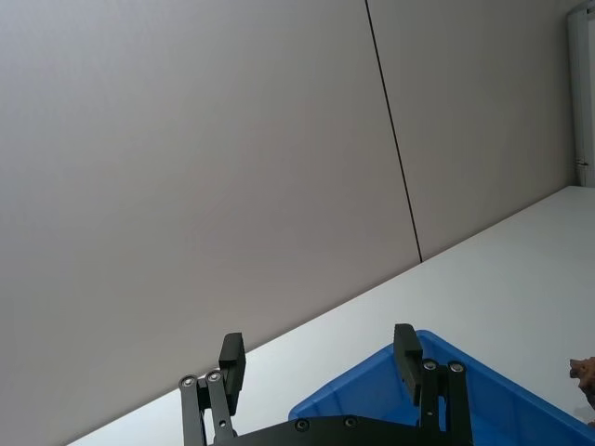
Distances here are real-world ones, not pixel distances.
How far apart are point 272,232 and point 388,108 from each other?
27.7cm

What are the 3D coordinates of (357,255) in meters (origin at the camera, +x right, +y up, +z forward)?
(0.100, -0.066, 0.627)

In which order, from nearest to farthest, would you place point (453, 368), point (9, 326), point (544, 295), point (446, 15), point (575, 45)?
point (453, 368), point (9, 326), point (544, 295), point (446, 15), point (575, 45)

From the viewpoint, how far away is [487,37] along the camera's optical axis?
0.635 m

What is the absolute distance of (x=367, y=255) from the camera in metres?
0.634

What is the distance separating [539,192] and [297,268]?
0.541 metres

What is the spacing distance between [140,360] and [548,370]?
51.0cm

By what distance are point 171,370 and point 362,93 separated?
0.511 metres

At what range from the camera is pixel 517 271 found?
0.559 meters

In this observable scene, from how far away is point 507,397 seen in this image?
309 millimetres

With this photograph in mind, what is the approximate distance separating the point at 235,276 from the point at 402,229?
30.3cm

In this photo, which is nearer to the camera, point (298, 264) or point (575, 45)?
point (298, 264)

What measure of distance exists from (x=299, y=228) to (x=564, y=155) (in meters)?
0.595

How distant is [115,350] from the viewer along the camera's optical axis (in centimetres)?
50.2

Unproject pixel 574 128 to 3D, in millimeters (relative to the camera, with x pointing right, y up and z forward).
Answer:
(560, 180, 739)

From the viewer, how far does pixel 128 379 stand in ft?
1.689

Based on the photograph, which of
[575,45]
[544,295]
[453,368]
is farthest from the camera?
[575,45]

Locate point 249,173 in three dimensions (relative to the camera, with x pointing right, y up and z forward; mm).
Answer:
(-72, 64, 533)

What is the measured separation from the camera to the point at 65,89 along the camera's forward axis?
0.434 metres

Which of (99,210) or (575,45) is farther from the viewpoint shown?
(575,45)

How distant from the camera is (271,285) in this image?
1.886 ft

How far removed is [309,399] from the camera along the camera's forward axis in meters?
0.349
